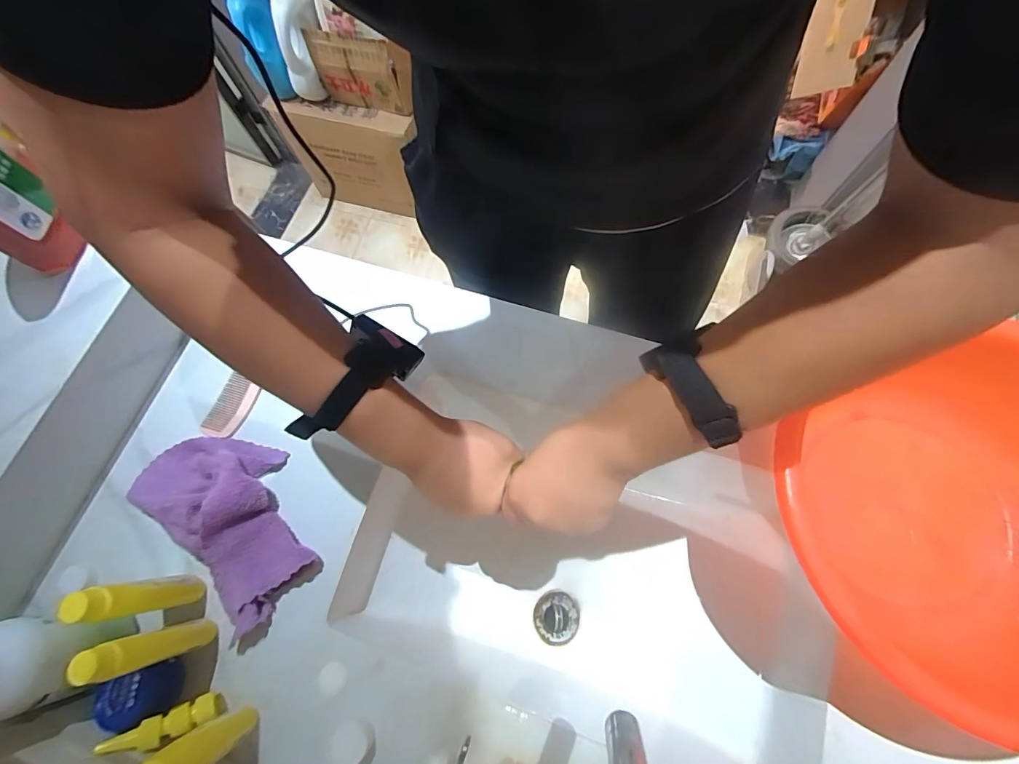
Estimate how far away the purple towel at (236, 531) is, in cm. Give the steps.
Edges: (143, 468), (265, 636)
Actual size ≈ 23.9 cm
Apparent size = √((265 - 143)² + (636 - 468)²) = 208 px
Focal length ≈ 430 px
Depth = focal length · actual size / apparent size = 430 · 23.9 / 208 = 49.4 cm
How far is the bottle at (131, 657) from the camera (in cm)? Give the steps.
Edges: (65, 676), (214, 623)
Actual size ≈ 15.6 cm
Apparent size = √((214 - 65)² + (676 - 623)²) = 158 px
Depth = focal length · actual size / apparent size = 430 · 15.6 / 158 = 42.5 cm
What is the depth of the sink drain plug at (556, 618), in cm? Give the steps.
Edges: (556, 589), (556, 646)
Actual size ≈ 7.9 cm
Apparent size = 646 - 589 = 57 px
Depth = focal length · actual size / apparent size = 430 · 7.9 / 57 = 59.6 cm
